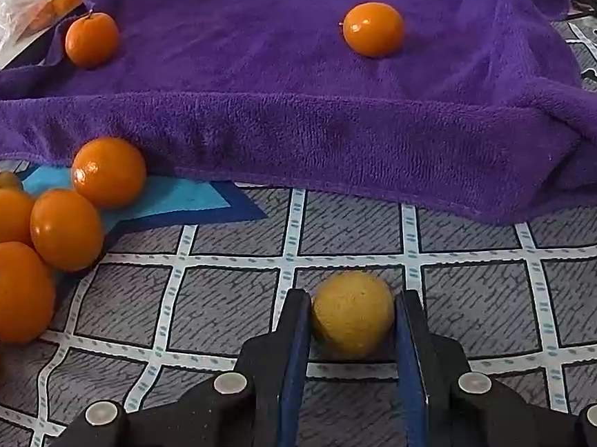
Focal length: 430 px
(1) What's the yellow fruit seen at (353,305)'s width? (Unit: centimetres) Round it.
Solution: Approx. 2 cm.
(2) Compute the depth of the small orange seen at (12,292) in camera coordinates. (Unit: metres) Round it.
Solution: Approx. 0.11 m.
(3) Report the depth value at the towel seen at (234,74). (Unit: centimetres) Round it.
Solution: Approx. 22 cm.
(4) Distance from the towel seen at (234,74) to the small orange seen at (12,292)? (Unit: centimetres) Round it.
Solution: Approx. 16 cm.
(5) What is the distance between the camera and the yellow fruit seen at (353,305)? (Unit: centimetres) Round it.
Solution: Approx. 11 cm.
